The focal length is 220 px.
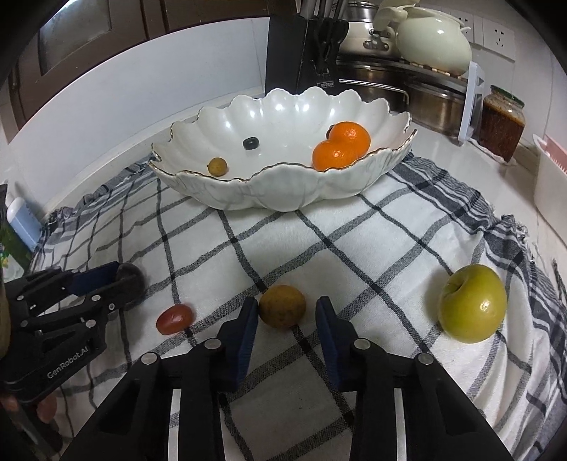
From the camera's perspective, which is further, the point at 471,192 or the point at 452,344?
the point at 471,192

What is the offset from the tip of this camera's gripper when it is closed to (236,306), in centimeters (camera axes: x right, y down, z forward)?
(-3.5, 0.5, 1.0)

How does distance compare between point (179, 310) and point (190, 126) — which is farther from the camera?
point (190, 126)

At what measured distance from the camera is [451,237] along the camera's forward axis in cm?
15.4

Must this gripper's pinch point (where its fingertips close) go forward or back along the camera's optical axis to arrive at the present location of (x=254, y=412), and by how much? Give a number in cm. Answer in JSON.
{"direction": "back", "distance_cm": 3.5}

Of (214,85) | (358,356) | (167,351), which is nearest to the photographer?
(358,356)

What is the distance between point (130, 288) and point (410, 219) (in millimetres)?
239

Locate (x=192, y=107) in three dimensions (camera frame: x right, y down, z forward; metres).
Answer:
(-0.199, -0.287, 0.362)

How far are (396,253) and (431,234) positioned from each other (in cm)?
4.5

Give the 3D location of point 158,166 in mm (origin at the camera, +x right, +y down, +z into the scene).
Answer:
(-113, -69, 161)

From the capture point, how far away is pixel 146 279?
161 millimetres

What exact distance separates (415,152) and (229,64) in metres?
0.407

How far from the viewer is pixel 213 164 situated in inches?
8.78

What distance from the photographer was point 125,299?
0.414ft

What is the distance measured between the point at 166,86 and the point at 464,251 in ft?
1.721

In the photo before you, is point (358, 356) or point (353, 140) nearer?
point (358, 356)

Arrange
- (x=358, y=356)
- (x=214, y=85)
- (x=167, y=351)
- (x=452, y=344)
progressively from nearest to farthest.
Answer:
(x=358, y=356) → (x=452, y=344) → (x=167, y=351) → (x=214, y=85)

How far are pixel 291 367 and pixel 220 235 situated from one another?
0.123 metres

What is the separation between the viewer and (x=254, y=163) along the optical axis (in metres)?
0.249

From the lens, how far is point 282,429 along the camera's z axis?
8.6 cm

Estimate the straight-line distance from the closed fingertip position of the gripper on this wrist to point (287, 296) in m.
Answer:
0.011

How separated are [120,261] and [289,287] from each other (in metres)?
0.182

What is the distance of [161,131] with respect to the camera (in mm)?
340

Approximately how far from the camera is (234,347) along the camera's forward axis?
3.04 inches

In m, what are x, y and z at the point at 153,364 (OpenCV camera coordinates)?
(-0.049, 0.044, 0.060)

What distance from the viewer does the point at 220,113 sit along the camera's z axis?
277 mm

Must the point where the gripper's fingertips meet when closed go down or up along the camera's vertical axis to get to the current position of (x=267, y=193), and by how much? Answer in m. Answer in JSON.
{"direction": "up", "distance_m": 0.068}
